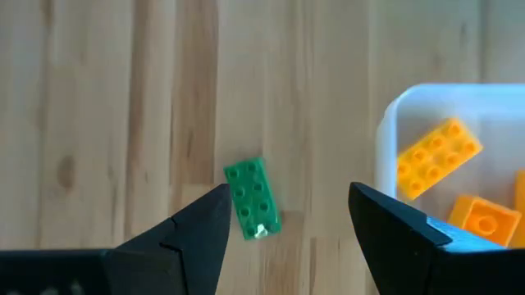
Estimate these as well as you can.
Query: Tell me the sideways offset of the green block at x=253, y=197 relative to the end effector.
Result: It's 2.2 cm to the left.
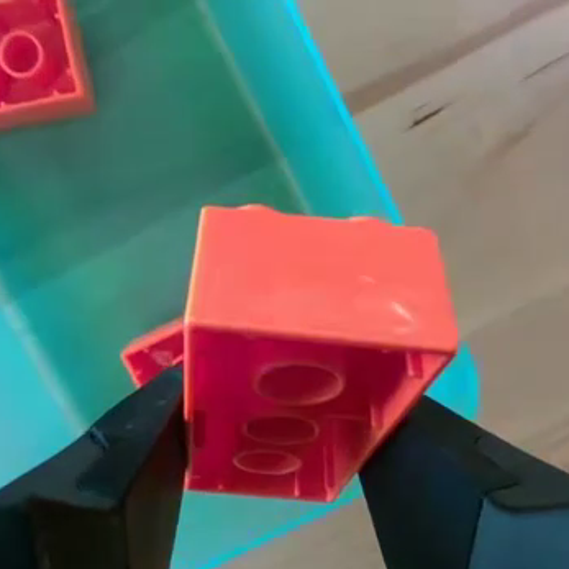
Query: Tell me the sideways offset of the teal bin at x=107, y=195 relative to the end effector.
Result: It's 5.1 cm to the left.
